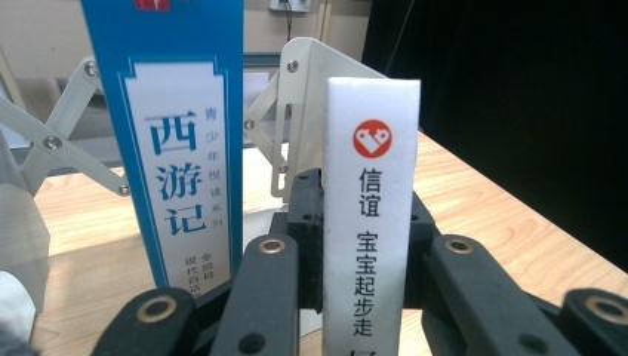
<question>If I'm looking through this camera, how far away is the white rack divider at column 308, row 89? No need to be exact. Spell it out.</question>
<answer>Two hundred sixty-nine millimetres</answer>
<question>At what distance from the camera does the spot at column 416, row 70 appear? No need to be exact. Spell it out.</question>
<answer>One thousand three hundred ninety-nine millimetres</answer>
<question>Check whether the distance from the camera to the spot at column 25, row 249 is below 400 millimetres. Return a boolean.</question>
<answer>True</answer>
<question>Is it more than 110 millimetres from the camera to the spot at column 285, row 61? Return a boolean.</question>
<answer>True</answer>
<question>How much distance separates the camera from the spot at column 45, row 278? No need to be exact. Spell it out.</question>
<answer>Two hundred nineteen millimetres</answer>
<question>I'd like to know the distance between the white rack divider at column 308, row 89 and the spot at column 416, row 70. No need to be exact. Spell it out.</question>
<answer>One thousand two hundred seventy-nine millimetres</answer>
